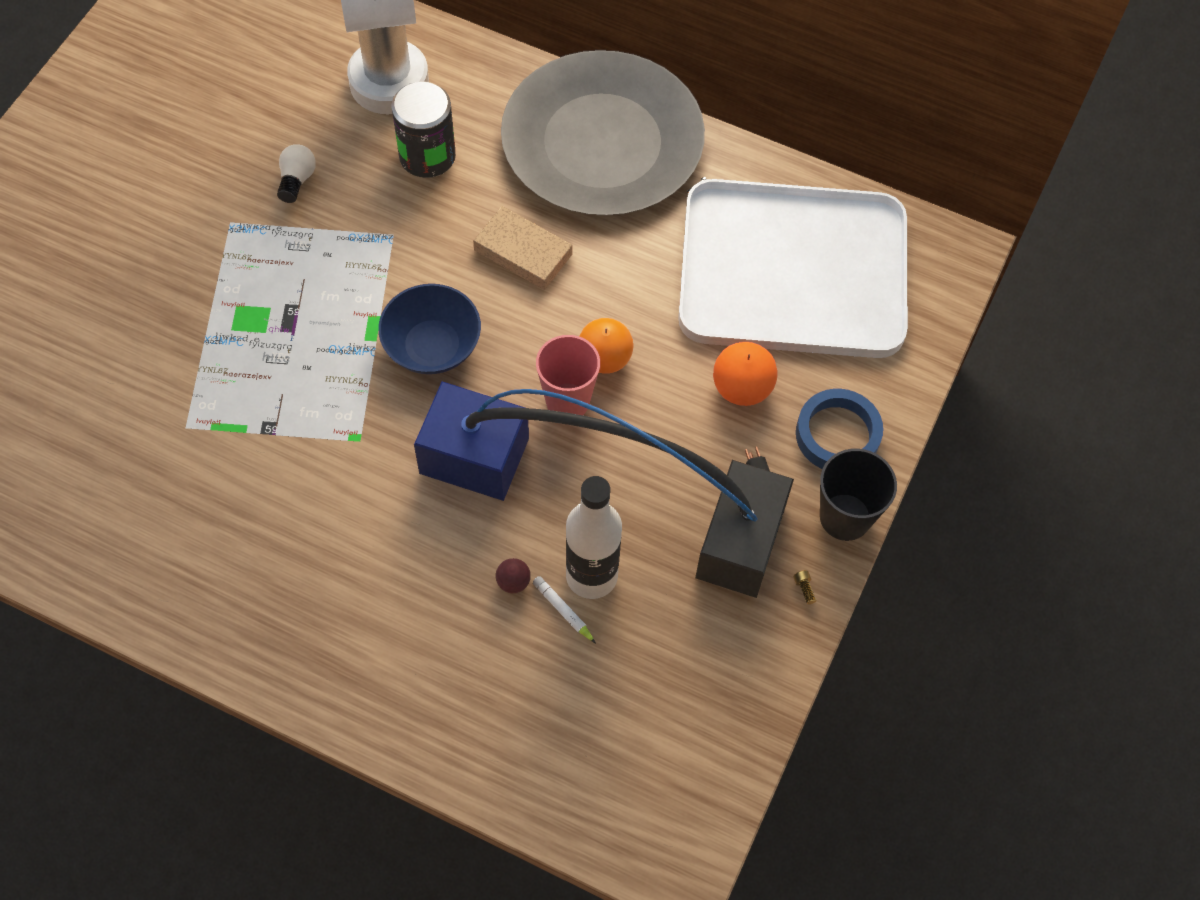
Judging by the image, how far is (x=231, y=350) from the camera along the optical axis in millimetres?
1933

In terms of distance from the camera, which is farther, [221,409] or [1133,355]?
[1133,355]

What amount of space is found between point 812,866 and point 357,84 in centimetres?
134.9

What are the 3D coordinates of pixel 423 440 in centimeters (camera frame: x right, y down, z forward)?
(-20.1, -1.1, 179.4)

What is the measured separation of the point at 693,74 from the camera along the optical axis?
2471 mm

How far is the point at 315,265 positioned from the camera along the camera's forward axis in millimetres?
1991

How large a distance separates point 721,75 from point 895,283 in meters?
0.610

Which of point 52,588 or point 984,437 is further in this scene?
point 984,437

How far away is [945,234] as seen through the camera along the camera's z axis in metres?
2.032

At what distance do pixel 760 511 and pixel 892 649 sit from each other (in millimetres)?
925

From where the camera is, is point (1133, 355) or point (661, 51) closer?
point (661, 51)

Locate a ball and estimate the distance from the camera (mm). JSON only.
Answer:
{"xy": [513, 575], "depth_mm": 1768}

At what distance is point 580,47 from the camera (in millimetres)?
2541

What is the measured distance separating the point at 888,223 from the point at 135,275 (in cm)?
95.9

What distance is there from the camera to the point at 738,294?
1982 millimetres

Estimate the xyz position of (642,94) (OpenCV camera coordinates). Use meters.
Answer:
(0.057, -0.476, 2.113)

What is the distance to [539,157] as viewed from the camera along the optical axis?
2.064 metres

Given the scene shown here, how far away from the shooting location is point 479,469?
1793mm
